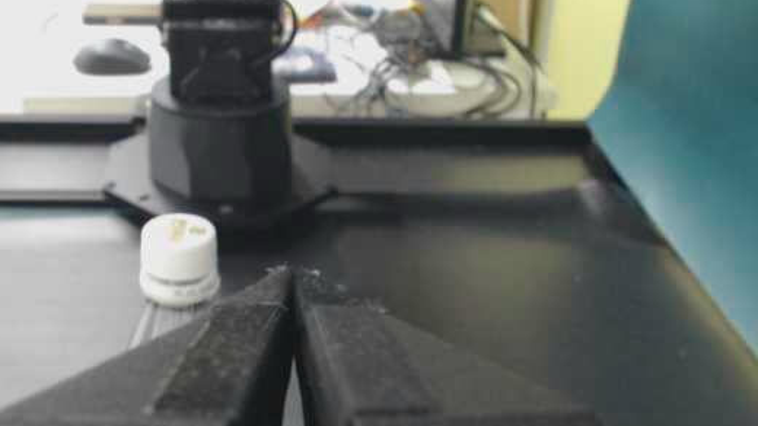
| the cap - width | 3.2 centimeters |
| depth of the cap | 37.5 centimeters |
